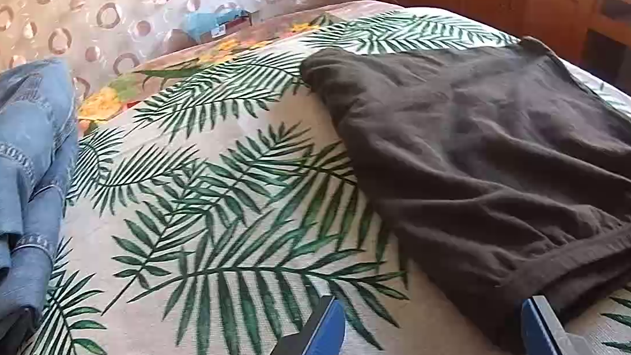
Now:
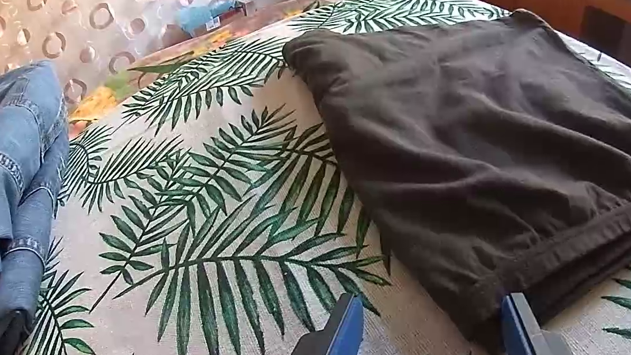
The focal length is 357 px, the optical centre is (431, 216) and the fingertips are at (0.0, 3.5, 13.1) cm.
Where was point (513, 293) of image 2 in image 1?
[535, 295]
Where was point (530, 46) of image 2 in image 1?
[537, 74]
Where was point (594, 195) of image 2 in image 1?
[599, 215]
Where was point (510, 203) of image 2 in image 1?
[525, 217]
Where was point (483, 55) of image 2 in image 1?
[493, 82]
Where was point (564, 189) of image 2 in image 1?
[572, 207]
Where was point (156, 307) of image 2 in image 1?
[174, 312]
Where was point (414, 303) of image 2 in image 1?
[430, 317]
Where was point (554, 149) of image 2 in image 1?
[560, 176]
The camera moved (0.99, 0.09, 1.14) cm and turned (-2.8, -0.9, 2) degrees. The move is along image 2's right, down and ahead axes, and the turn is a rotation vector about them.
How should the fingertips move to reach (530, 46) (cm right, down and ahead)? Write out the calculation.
Same point in image 1: (537, 74)
Lens distortion: too large to triangulate
Estimated depth ≈ 25.2 cm
Right of the camera ≈ 7.8 cm
Down from the camera ≈ -13.5 cm
From the fingertips = (right, down, depth) - fingertips = (7.8, -13.5, 25.2) - (0.0, 3.5, 13.1) = (7.8, -17.0, 12.1) cm
Between the fingers? no
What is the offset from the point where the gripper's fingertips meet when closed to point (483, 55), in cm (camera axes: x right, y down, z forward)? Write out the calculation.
Same point in image 1: (493, 82)
Lens distortion: large, but it mostly cancels out here
Corrected for the turn = (493, 82) rotated by (2.8, 0.9, -2) degrees = (495, 59)
Parallax in x = 495 - 483 = 12 px
Pixels from centre = 495 - 431 = 64 px
Depth = (focal length * move right - pixels from centre * move ahead) / parallax = (357 * 0.99 - 64 * 1.14) / 12 = (353.43 - 72.96) / 12 = 280.47 / 12 = 23.4 cm
Right of the camera ≈ 3.6 cm
Down from the camera ≈ -11.5 cm
From the fingertips = (right, down, depth) - fingertips = (3.6, -11.5, 23.4) - (0.0, 3.5, 13.1) = (3.6, -15.0, 10.3) cm
Between the fingers? no
